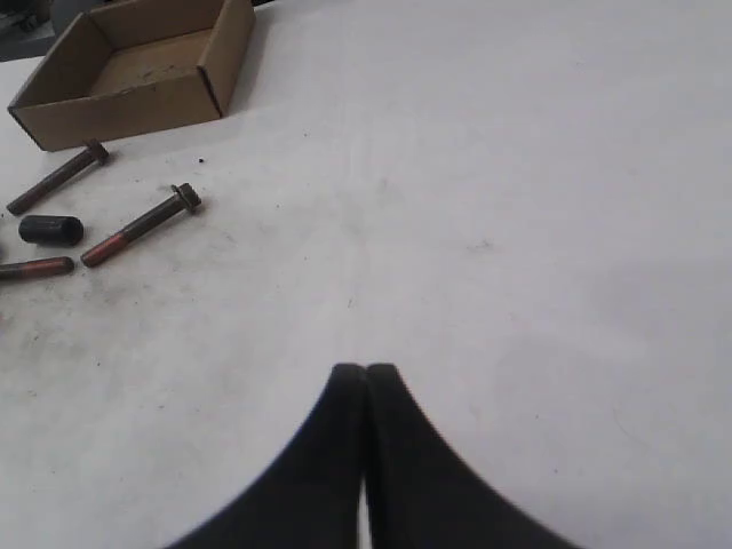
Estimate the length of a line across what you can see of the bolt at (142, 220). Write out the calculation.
Physical size ≈ 7.0 cm
Endpoints: (84, 254), (194, 191)
Apparent size = √((194 − 84)² + (254 − 191)²) = 127 px
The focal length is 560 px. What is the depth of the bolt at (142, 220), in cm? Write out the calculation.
Distance = focal length × physical size / apparent size = 560 × 7.0 / 127 = 30.9 cm
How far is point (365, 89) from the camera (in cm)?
39.1
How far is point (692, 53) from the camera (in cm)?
34.2
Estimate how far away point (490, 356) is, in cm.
23.4
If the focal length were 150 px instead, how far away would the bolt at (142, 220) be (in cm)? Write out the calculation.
Distance = focal length × physical size / apparent size = 150 × 7.0 / 127 = 8.3 cm
